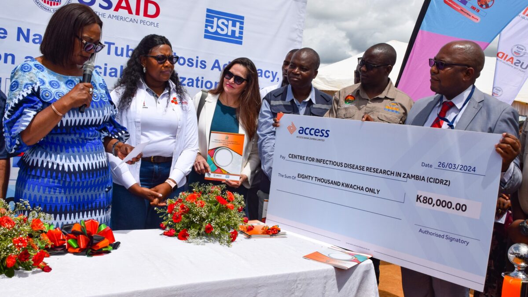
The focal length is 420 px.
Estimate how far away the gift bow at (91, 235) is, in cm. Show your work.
Edges: (65, 243), (120, 243)
True size ≈ 27.5 cm
Size in pixels = 120 − 65 = 55 px
Depth = focal length × true size / size in pixels = 420 × 27.5 / 55 = 210.0 cm
